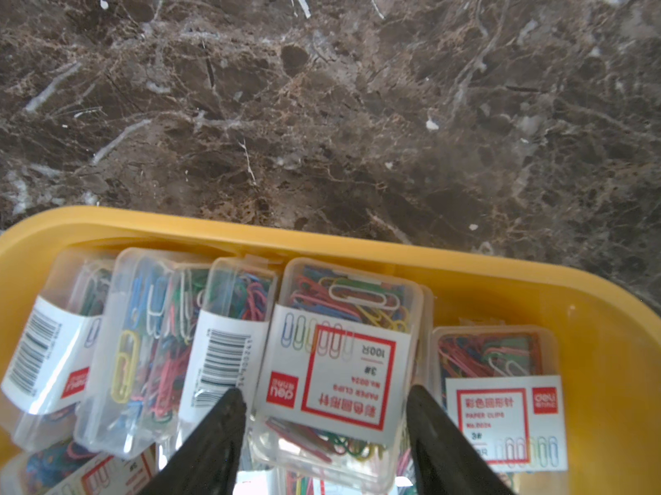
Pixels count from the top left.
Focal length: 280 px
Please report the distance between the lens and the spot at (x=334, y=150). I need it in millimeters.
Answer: 155 mm
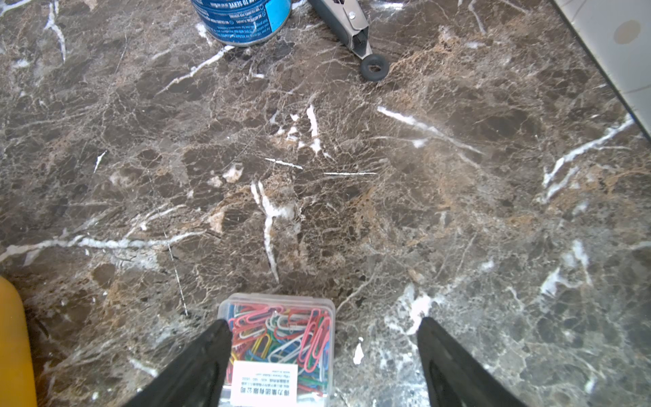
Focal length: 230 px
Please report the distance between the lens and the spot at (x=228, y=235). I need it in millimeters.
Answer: 165 mm
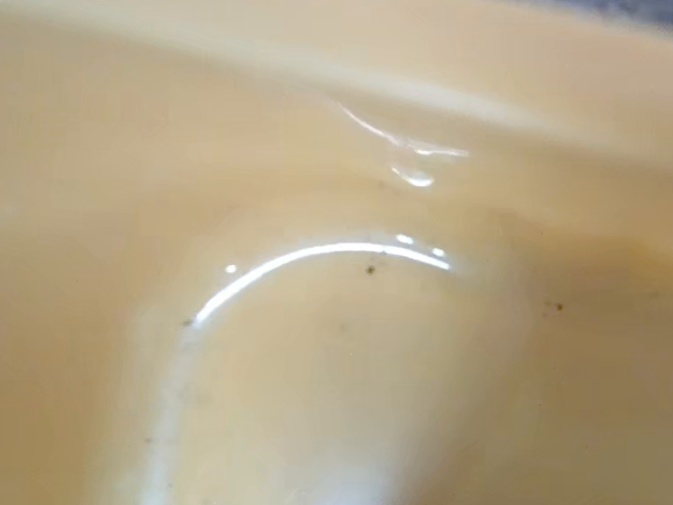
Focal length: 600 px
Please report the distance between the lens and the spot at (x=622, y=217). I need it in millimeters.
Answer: 82 mm
